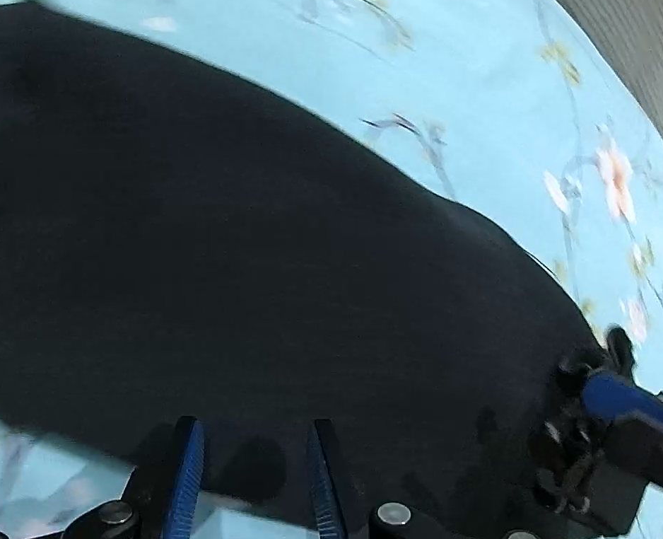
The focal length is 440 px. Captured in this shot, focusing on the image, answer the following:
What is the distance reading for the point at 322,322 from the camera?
6.34 inches

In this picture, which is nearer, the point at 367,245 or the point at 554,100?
the point at 367,245

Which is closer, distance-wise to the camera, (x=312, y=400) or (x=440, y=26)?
(x=312, y=400)

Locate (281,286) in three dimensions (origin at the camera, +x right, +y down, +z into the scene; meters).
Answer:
(-0.018, 0.006, 0.155)

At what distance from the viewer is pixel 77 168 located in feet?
0.412

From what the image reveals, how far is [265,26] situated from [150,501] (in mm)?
252

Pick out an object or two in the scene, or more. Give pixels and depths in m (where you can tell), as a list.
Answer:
- black pants (207, 261): 0.143 m
- light blue floral bedsheet (405, 6): 0.305 m
- grey striped bolster (638, 6)

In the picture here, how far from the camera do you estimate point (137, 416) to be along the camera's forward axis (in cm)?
12.8

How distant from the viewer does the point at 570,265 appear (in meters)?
0.294

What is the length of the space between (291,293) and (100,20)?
0.184 metres

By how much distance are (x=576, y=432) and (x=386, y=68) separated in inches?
9.97

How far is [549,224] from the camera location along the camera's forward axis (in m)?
0.301

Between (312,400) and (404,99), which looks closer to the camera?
(312,400)

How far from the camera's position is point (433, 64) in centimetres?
29.3

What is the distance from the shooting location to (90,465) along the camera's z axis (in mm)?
126

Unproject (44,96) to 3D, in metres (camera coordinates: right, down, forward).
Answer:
(-0.097, -0.065, 0.121)

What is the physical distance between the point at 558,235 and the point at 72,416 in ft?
1.063

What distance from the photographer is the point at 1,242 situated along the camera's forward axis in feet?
0.362
